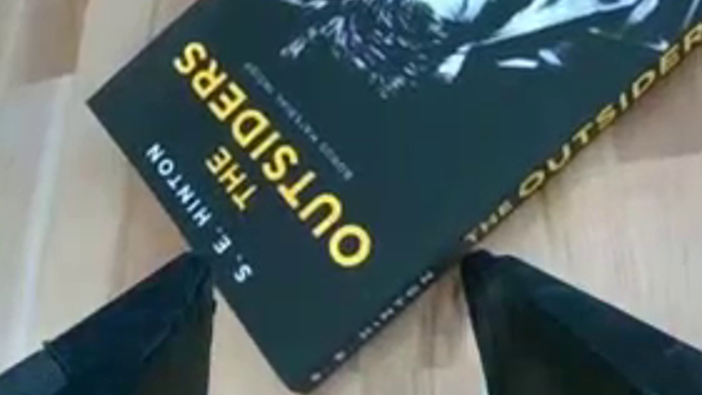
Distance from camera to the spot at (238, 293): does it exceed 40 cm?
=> no
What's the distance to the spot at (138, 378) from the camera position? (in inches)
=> I'd estimate 2.8 in.
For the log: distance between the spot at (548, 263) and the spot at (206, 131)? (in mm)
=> Estimated: 133 mm.
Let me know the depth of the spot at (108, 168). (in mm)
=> 344 mm from the camera.
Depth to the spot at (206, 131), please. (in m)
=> That's 0.305 m.
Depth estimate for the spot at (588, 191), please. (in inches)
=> I'd say 10.4 in.
